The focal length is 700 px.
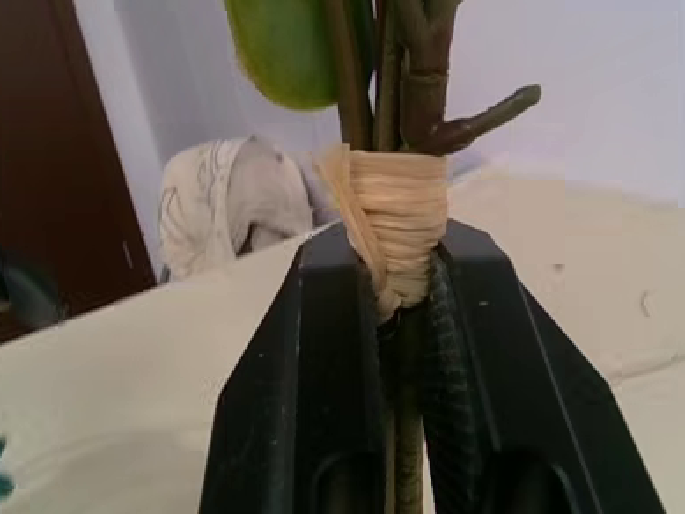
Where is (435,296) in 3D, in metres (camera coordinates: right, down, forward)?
(0.010, 0.004, 0.078)

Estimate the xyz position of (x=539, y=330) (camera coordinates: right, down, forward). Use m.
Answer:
(0.020, 0.007, 0.070)

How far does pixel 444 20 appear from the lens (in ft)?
0.26

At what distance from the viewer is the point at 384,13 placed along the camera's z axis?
0.08 m

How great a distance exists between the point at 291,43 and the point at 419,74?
0.052 ft

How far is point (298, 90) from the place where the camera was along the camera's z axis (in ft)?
0.28

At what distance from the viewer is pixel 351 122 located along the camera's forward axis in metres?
0.08

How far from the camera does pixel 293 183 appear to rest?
4.286ft

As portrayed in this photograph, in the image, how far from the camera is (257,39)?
0.270 feet

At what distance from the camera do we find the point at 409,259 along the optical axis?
82mm

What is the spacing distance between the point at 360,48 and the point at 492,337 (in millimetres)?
37

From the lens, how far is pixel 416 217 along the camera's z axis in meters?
0.08

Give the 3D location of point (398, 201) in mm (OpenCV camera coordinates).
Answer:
(6, -6, 80)

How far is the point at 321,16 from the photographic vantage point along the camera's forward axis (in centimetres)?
8.0
